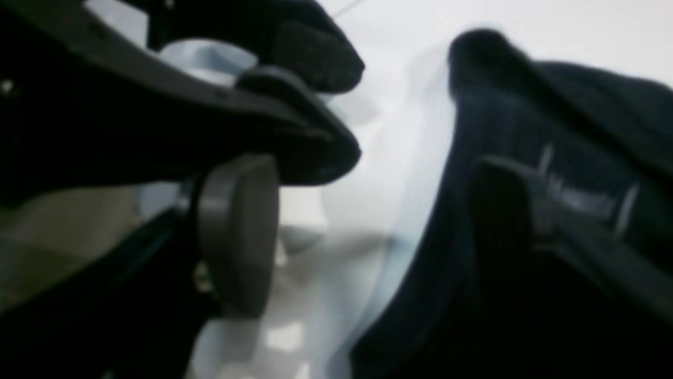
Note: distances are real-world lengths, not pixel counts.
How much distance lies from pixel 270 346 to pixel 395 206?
92mm

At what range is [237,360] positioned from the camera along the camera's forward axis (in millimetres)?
195

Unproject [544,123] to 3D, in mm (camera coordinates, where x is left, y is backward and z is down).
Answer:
(-76, -137, -24)

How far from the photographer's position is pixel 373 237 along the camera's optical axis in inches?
7.00

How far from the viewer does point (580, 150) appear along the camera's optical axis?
0.13 m

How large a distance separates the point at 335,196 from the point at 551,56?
0.12 m

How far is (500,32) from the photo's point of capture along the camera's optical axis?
0.16 m

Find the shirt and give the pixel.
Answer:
(658, 165)

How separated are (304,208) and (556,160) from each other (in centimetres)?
11.1

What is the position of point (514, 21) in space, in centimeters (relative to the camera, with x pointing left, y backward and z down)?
(-8.0, -17.1, -7.5)

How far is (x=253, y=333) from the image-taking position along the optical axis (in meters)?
0.19

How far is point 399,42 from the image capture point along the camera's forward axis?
7.29 inches

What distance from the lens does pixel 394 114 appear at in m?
0.18

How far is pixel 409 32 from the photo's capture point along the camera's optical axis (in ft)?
0.60
